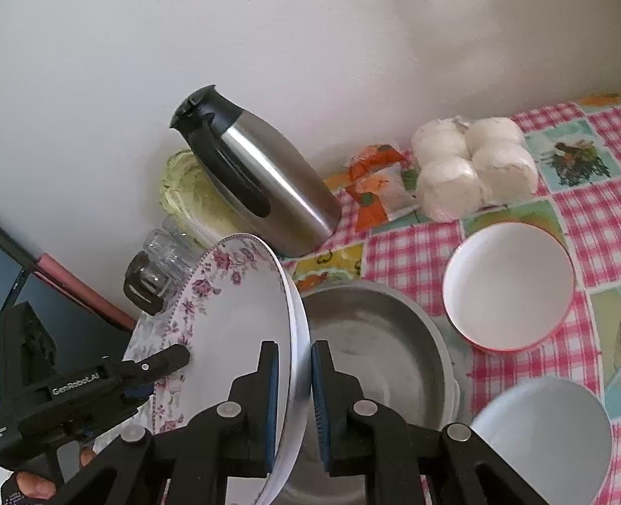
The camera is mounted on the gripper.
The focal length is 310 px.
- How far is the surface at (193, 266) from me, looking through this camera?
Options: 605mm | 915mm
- 605mm
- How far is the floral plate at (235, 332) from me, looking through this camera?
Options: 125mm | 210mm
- 210mm
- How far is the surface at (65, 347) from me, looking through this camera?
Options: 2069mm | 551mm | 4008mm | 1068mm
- 1068mm
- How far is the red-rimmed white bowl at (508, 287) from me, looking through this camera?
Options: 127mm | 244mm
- 244mm
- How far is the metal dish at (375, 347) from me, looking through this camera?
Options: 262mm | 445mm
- 262mm
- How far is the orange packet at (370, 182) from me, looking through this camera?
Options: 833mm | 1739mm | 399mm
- 399mm
